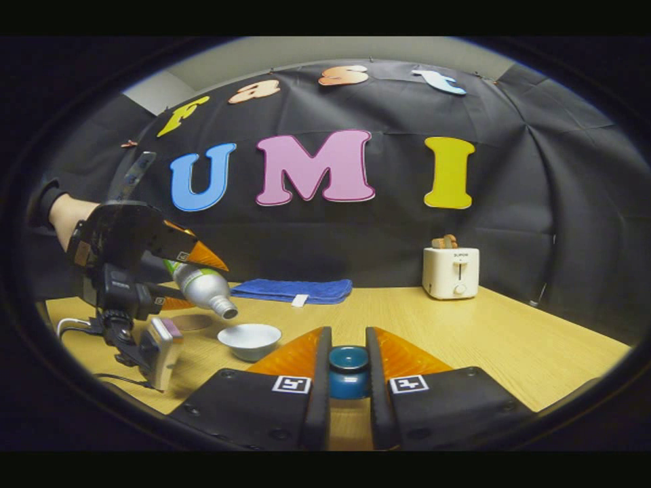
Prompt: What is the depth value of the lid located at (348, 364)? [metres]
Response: 0.091 metres

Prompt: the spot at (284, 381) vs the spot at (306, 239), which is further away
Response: the spot at (306, 239)

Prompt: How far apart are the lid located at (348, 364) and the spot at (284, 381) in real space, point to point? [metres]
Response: 0.042 metres

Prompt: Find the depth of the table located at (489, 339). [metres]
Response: 0.207 metres

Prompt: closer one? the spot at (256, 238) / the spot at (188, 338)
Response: the spot at (188, 338)

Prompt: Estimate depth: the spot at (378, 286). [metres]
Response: 0.664 metres

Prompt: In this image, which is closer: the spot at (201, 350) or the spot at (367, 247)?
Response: the spot at (201, 350)

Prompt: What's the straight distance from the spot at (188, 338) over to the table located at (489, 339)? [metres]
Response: 0.505 metres

